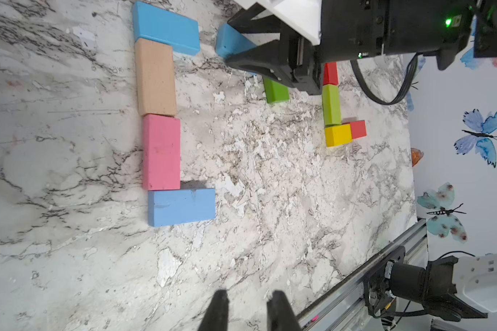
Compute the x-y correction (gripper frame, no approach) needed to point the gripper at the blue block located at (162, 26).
7.6 centimetres to the left and 9.2 centimetres up
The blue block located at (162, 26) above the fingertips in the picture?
yes
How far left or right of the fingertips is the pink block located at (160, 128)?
7.4 centimetres to the left
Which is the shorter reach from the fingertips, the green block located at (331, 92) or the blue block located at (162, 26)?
the blue block
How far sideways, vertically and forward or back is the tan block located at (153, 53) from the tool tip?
8.2 centimetres to the left, 7.2 centimetres up and 16.8 centimetres forward
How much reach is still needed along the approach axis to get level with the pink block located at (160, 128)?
13.8 centimetres
